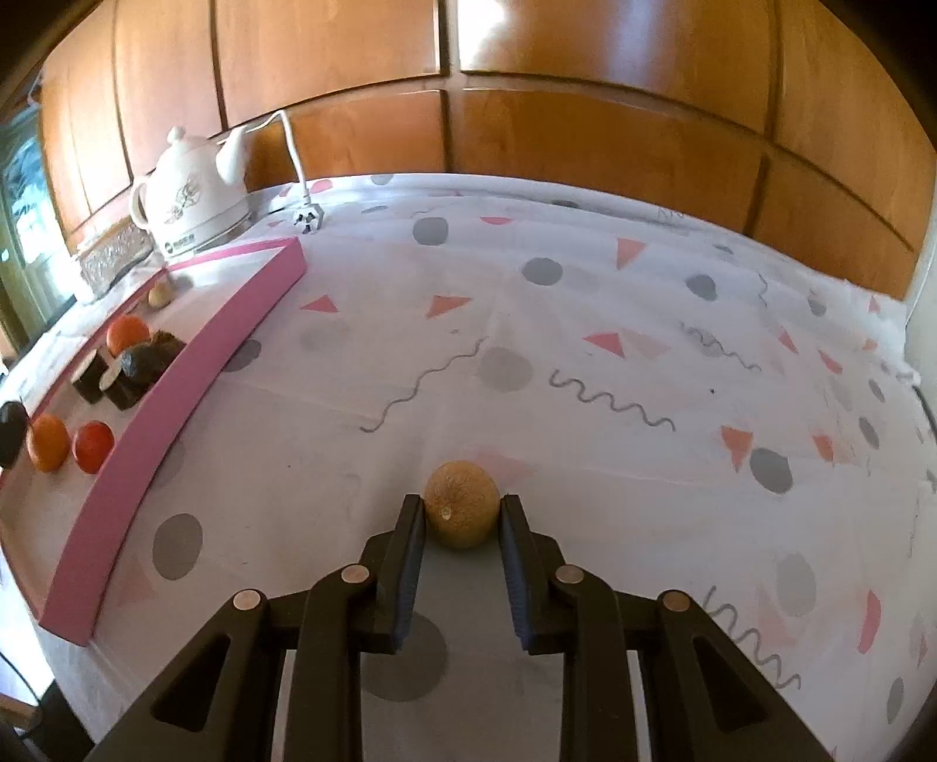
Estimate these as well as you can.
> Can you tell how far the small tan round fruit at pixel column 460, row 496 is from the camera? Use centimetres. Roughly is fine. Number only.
11
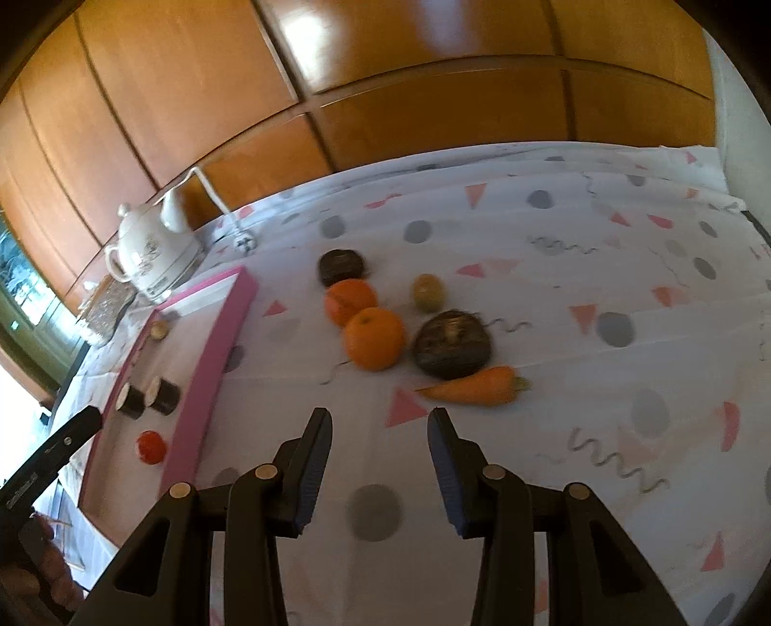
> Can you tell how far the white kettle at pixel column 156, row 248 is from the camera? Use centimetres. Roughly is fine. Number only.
37
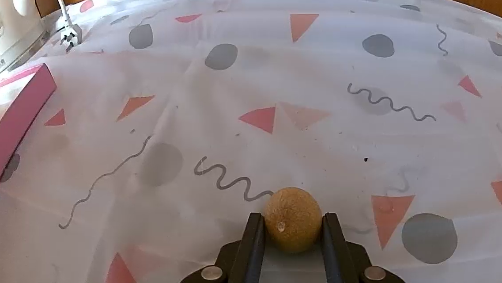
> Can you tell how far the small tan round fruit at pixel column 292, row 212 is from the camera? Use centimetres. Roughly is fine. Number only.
11
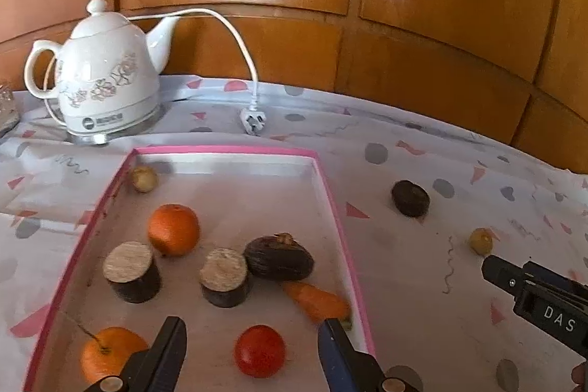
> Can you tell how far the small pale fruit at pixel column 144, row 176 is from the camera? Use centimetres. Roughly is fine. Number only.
27
